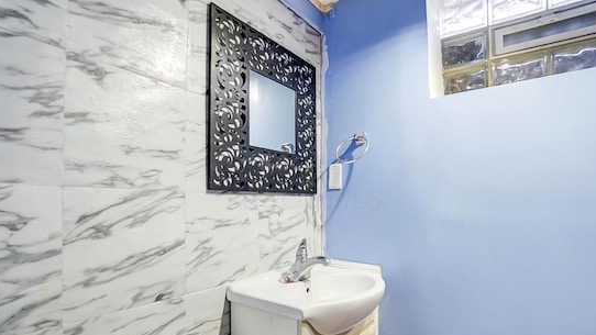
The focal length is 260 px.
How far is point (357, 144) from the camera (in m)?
1.439
